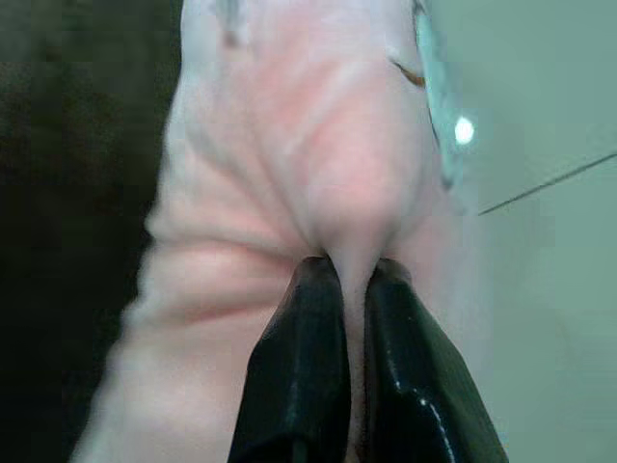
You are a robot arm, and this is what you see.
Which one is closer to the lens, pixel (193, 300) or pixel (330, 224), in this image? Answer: Pixel (330, 224).
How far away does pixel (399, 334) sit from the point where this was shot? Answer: 0.066 m.
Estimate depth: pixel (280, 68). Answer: 0.117 m.
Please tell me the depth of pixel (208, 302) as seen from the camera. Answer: 0.118 m.
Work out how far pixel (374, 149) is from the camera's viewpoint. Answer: 0.094 m.
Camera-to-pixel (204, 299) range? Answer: 0.119 m.
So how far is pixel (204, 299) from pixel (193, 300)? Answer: 0.004 m.
